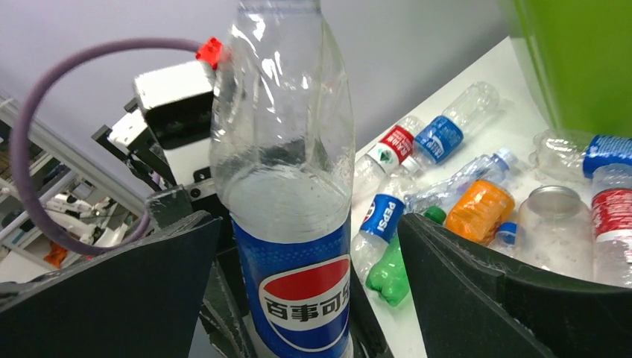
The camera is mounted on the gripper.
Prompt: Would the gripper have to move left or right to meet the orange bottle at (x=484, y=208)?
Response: Right, no doubt.

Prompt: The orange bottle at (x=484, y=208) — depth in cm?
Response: Its depth is about 43.3 centimeters.

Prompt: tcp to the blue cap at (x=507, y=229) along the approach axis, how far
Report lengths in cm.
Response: I'd say 13.5 centimeters.

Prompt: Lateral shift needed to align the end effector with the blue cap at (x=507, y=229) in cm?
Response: About 25.5 centimeters to the right, I think.

